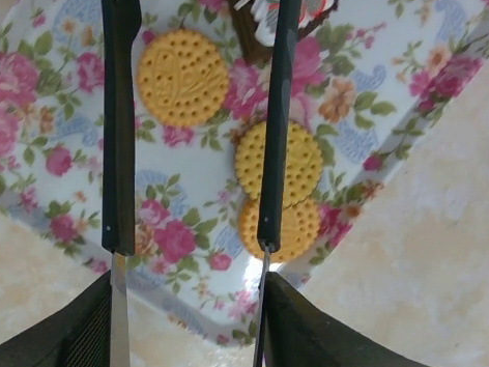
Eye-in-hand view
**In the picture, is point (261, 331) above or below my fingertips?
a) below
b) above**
a

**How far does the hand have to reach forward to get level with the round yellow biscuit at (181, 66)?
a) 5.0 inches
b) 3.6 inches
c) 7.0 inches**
a

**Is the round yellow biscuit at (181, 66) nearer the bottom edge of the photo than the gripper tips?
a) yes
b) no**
b

